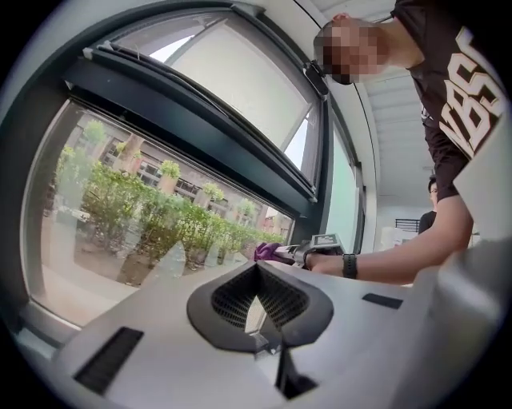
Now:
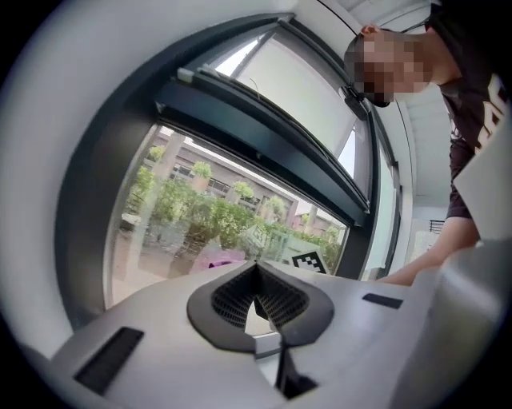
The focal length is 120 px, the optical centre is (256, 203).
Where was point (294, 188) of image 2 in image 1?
[191, 161]
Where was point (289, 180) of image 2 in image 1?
[176, 148]
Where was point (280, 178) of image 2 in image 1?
[167, 146]
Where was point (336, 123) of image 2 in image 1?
[286, 111]
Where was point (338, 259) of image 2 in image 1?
hidden
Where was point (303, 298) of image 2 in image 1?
on the gripper
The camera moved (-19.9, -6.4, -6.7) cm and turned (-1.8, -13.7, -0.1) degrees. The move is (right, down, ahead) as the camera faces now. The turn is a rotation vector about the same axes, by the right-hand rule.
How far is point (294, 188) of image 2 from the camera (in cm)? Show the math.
Same point in image 1: (191, 161)
Lens distortion: too large to triangulate
Depth by eye ≈ 34.7 cm
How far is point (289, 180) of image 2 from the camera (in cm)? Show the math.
Same point in image 1: (176, 148)
Lens distortion: too large to triangulate
Depth by eye ≈ 31.0 cm
